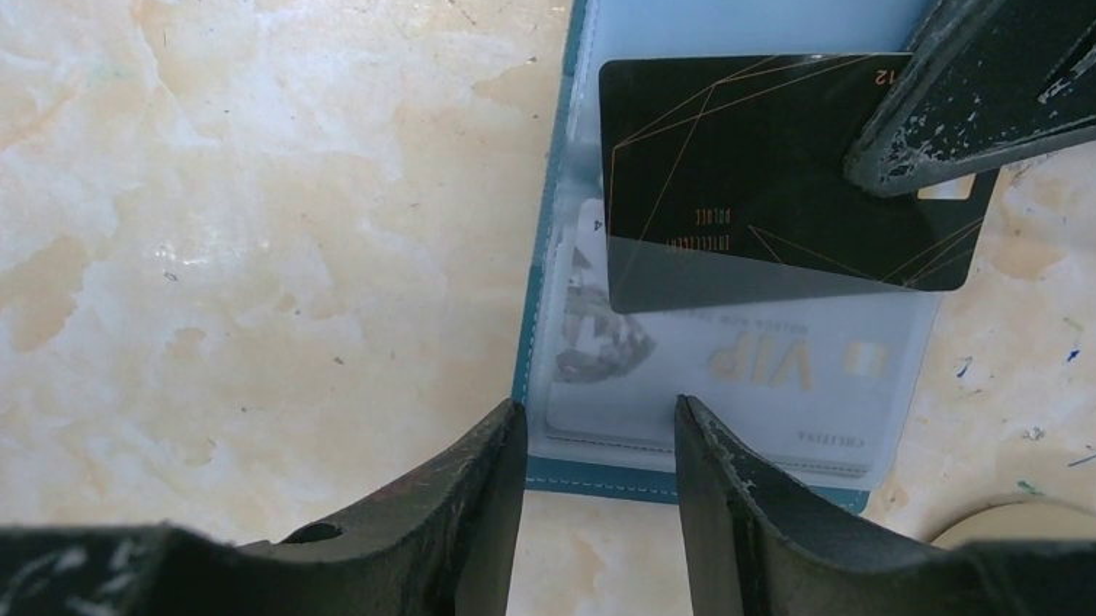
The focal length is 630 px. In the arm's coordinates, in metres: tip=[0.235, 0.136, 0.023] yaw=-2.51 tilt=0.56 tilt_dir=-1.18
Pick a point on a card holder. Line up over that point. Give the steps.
Card holder: pixel (609, 362)
Going straight down, the gripper lands at: (600, 410)
Gap right in the picture: about 0.002 m
Gap up in the picture: about 0.012 m
Picture right, in the arm's axes = (cos(yaw), sin(yaw)) = (cos(-2.51), sin(-2.51)) = (-0.807, -0.590)
Picture up, in the arm's axes = (-sin(yaw), cos(yaw)) = (0.590, -0.807)
Move = gap right * picture right + gap up * picture up = 0.002 * (-0.807, -0.590) + 0.012 * (0.590, -0.807) = (0.005, -0.011) m
Target = tip + move = (0.235, 0.136) + (0.005, -0.011) = (0.240, 0.125) m
Length of the move = sqrt(0.005^2 + (-0.011)^2) = 0.012 m
Lined up already (within 0.02 m)? 0.012 < 0.02, so yes
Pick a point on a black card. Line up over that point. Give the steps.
Black card: pixel (737, 214)
Going straight down, the gripper lands at: (600, 410)
Gap right in the picture: about 0.030 m
Gap up in the picture: about 0.046 m
Picture right, in the arm's axes = (cos(yaw), sin(yaw)) = (cos(-2.51), sin(-2.51)) = (-0.807, -0.590)
Picture up, in the arm's axes = (-sin(yaw), cos(yaw)) = (0.590, -0.807)
Move = gap right * picture right + gap up * picture up = 0.030 * (-0.807, -0.590) + 0.046 * (0.590, -0.807) = (0.003, -0.055) m
Target = tip + move = (0.235, 0.136) + (0.003, -0.055) = (0.238, 0.081) m
Length of the move = sqrt(0.003^2 + (-0.055)^2) = 0.055 m
Lined up already (within 0.02 m)? 0.055 >= 0.02, so no
